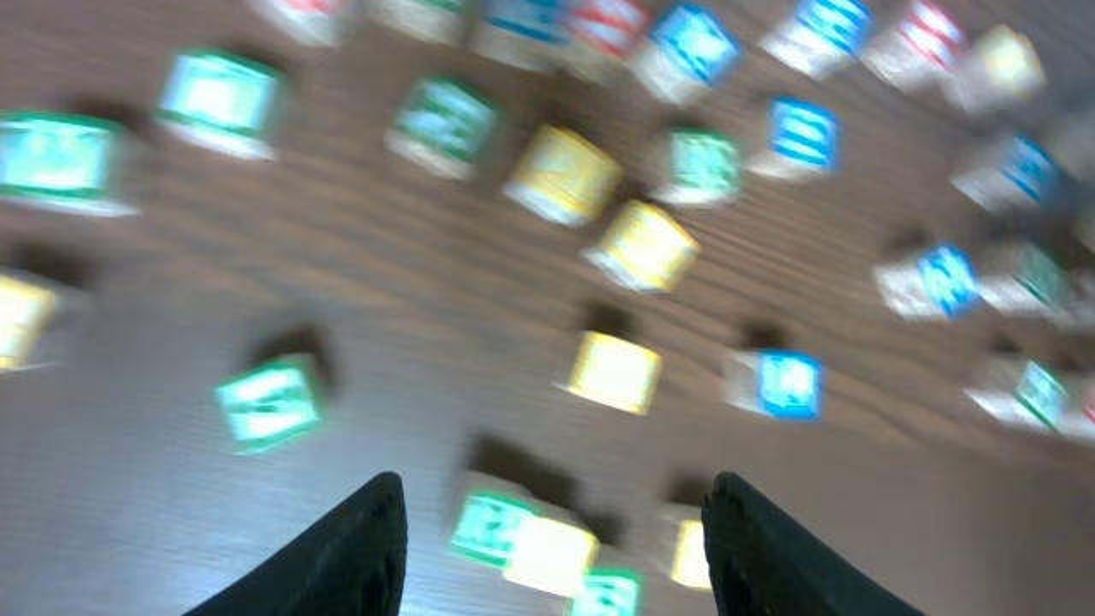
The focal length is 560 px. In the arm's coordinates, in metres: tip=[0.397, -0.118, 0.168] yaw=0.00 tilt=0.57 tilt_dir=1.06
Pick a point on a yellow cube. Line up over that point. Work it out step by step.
Yellow cube: pixel (565, 180)
Where the gripper would land: (436, 391)
Offset right in the picture ≈ 0.052 m
Offset up in the picture ≈ 0.097 m
Picture right, in the arm's axes = (cos(yaw), sin(yaw)) = (cos(0.00), sin(0.00)) = (1.000, 0.000)
Picture up, in the arm's axes = (-sin(yaw), cos(yaw)) = (0.000, 1.000)
Move = offset right × picture right + offset up × picture up = 0.052 × (1.000, 0.000) + 0.097 × (0.000, 1.000) = (0.052, 0.097) m
Goal = tip + move = (0.397, -0.118) + (0.052, 0.097) = (0.449, -0.021) m
Distance to move = √(0.052² + 0.097²) = 0.110 m
Lined up before the move (within 0.02 m)? 0.110 ≥ 0.02, so no
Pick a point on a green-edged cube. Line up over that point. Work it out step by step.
Green-edged cube: pixel (267, 399)
Where the gripper would land: (436, 391)
Offset right in the picture ≈ -0.068 m
Offset up in the picture ≈ 0.001 m
Picture right, in the arm's axes = (cos(yaw), sin(yaw)) = (cos(0.00), sin(0.00)) = (1.000, 0.000)
Picture up, in the arm's axes = (-sin(yaw), cos(yaw)) = (0.000, 1.000)
Move = offset right × picture right + offset up × picture up = -0.068 × (1.000, 0.000) + 0.001 × (0.000, 1.000) = (-0.068, 0.001) m
Goal = tip + move = (0.397, -0.118) + (-0.068, 0.001) = (0.329, -0.117) m
Distance to move = √((-0.068)² + 0.001²) = 0.068 m
Lined up before the move (within 0.02 m)? 0.068 ≥ 0.02, so no
